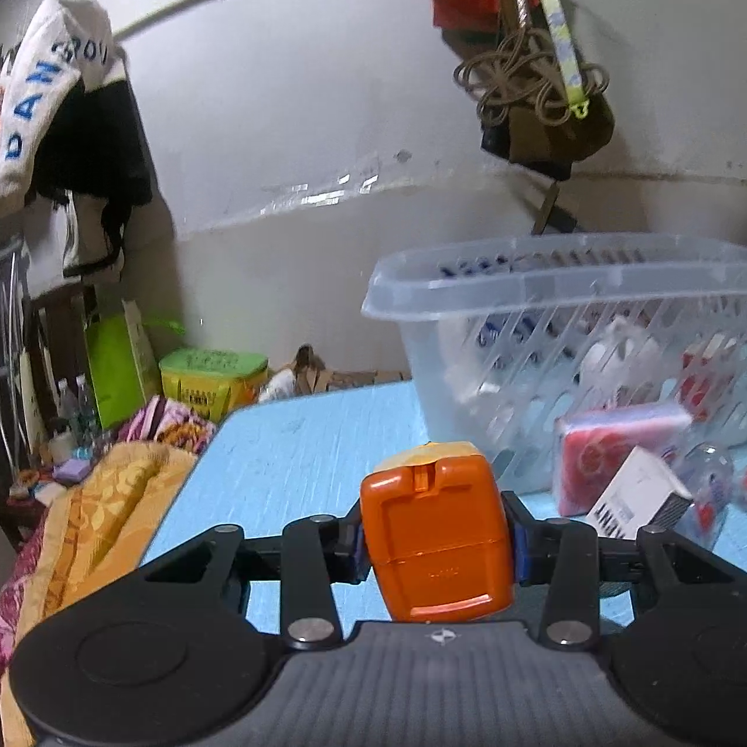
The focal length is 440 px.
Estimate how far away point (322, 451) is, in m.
0.315
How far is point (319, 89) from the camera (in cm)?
80.5
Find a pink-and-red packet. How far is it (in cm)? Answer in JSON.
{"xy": [615, 449], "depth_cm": 19.5}
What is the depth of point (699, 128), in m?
0.835
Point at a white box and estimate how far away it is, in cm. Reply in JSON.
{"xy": [638, 501], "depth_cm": 16.0}
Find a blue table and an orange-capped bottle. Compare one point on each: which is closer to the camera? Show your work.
Blue table: at (322, 443), depth: about 32.8 cm
Orange-capped bottle: at (436, 536), depth: about 10.3 cm
Comparison: 10.3 < 32.8
Closer to the camera: orange-capped bottle
